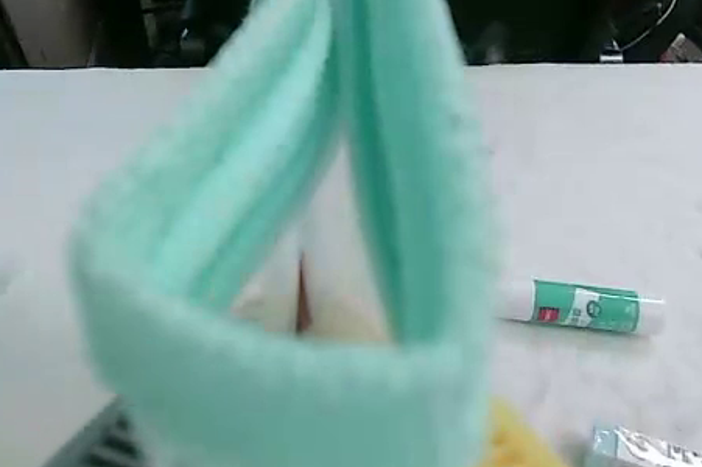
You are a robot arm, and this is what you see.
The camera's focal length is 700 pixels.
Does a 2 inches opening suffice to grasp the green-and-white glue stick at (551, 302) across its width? Yes
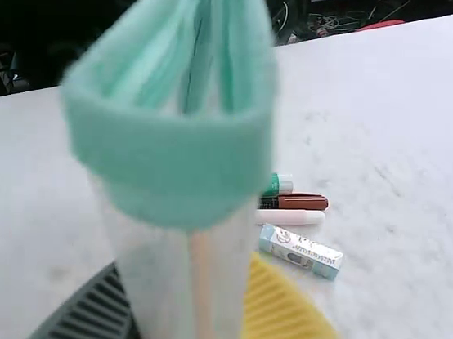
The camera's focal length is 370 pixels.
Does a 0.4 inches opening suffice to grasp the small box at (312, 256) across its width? No
